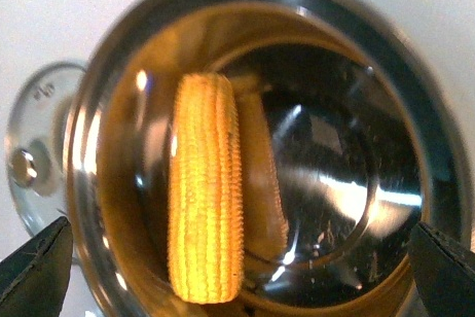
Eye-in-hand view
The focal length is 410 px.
Figure out the distance from the fingertips to the corn @ (x=205, y=230).
roughly 7 in
